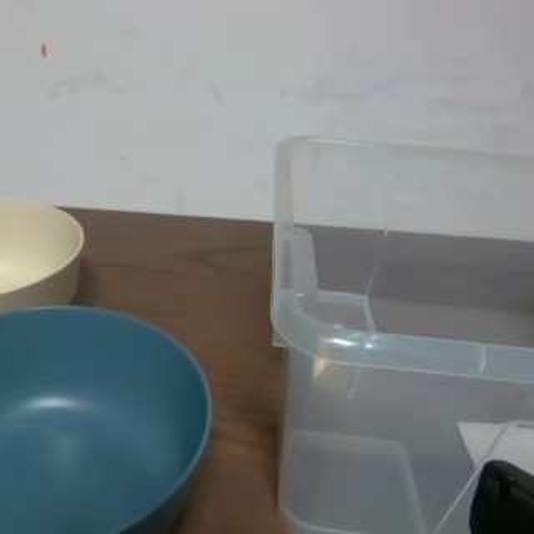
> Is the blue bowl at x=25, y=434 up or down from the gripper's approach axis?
down
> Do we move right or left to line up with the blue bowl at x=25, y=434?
left
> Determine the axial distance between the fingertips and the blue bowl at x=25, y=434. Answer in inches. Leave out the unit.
7.2
